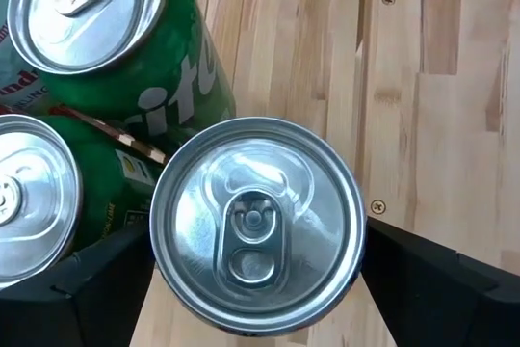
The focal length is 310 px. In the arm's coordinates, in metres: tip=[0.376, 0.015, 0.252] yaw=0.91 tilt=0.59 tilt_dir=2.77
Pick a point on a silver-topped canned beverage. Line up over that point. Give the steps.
Silver-topped canned beverage: pixel (258, 213)
Going straight down, the gripper lands at: (258, 230)
Offset right in the picture ≈ 0.003 m
Offset up in the picture ≈ 0.003 m
Picture right, in the arm's axes = (cos(yaw), sin(yaw)) = (cos(0.91), sin(0.91)) = (0.614, 0.790)
Picture up, in the arm's axes = (-sin(yaw), cos(yaw)) = (-0.790, 0.614)
Move = offset right × picture right + offset up × picture up = 0.003 × (0.614, 0.790) + 0.003 × (-0.790, 0.614) = (-0.001, 0.004) m
Goal = tip + move = (0.376, 0.015) + (-0.001, 0.004) = (0.375, 0.019) m
Distance to move = √((-0.001)² + 0.004²) = 0.004 m
Lined up before moving (within 0.02 m)? 0.004 < 0.02, so yes
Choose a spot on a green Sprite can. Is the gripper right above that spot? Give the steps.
Green Sprite can: pixel (121, 53)
Going straight down, the gripper lands at: (258, 230)
Offset right in the picture ≈ -0.035 m
Offset up in the picture ≈ 0.050 m
Picture right, in the arm's axes = (cos(yaw), sin(yaw)) = (cos(0.91), sin(0.91)) = (0.614, 0.790)
Picture up, in the arm's axes = (-sin(yaw), cos(yaw)) = (-0.790, 0.614)
Move = offset right × picture right + offset up × picture up = -0.035 × (0.614, 0.790) + 0.050 × (-0.790, 0.614) = (-0.061, 0.003) m
Goal = tip + move = (0.376, 0.015) + (-0.061, 0.003) = (0.315, 0.018) m
Distance to move = √((-0.061)² + 0.003²) = 0.061 m
Lined up (within 0.02 m)? 0.061 ≥ 0.02, so no
